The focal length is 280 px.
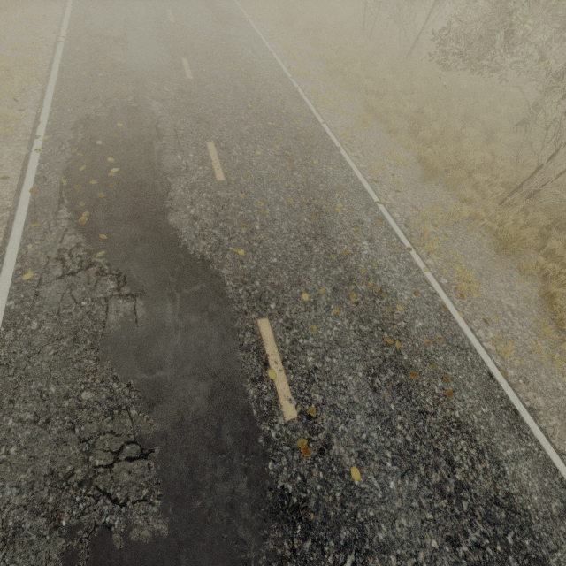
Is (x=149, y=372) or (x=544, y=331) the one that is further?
(x=544, y=331)

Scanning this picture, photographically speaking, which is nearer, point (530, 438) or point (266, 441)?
point (266, 441)

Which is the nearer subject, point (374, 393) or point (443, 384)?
point (374, 393)

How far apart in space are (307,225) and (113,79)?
7381mm

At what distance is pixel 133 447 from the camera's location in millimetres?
3330

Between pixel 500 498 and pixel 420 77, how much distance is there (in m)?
14.8

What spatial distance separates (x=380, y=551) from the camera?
3.13 meters

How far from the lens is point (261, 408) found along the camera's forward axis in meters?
3.76

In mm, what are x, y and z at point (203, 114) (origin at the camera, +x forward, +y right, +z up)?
(7672, -2146, 4567)

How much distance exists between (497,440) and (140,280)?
5.89m

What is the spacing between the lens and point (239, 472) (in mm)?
3328

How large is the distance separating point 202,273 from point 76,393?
233 centimetres

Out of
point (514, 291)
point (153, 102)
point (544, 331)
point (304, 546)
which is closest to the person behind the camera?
point (304, 546)

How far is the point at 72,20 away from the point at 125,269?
11.6 m

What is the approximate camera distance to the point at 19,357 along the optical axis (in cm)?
373

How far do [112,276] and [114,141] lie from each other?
3.88m

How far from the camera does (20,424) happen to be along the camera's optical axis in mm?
3330

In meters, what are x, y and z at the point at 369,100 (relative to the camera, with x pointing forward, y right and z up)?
(9.81, 2.99, 6.33)

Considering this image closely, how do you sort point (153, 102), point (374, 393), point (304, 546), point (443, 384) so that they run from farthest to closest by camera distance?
point (153, 102)
point (443, 384)
point (374, 393)
point (304, 546)

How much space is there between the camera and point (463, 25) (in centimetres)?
954

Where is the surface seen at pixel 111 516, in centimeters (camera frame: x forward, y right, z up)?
(297, -180, -246)

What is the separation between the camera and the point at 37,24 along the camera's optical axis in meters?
9.83

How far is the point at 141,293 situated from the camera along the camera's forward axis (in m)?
4.45
